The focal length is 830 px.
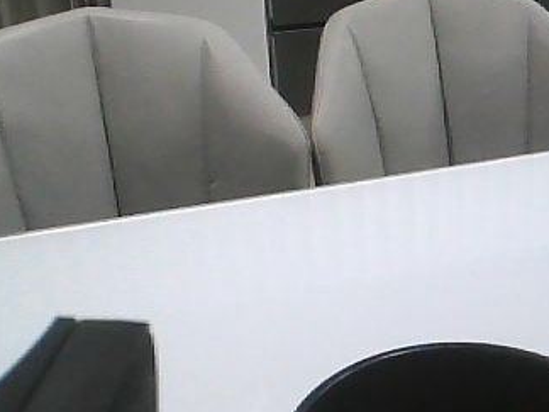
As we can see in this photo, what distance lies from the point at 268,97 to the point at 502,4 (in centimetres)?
38.2

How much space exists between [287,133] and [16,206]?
12.85 inches

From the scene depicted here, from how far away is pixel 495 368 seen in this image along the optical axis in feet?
1.416

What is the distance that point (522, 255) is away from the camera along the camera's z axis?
726 millimetres

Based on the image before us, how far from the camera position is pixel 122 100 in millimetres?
1077

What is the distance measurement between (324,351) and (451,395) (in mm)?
175

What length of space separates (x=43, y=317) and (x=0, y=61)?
1.422 ft

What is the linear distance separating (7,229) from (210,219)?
276mm

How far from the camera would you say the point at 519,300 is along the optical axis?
2.138ft

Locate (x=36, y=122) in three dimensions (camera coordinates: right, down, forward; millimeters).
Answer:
(-280, -99, 1036)

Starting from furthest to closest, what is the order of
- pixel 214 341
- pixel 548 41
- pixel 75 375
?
pixel 548 41, pixel 214 341, pixel 75 375

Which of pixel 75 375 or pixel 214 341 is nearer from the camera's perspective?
pixel 75 375

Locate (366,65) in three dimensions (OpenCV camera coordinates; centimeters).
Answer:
(12.5, -19.2, 112.8)

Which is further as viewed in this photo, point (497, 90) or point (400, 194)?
point (497, 90)

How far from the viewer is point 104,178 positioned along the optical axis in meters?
1.079

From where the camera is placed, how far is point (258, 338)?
25.10 inches

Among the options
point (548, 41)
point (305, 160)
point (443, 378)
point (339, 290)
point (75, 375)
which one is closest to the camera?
point (75, 375)

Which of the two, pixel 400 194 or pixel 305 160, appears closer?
pixel 400 194

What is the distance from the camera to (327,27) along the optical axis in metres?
1.160

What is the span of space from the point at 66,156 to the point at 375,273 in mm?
490

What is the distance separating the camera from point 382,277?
2.339 ft

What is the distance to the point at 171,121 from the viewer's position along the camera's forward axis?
3.531 feet

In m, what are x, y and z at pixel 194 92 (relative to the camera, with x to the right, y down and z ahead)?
(-0.101, -0.144, 1.073)
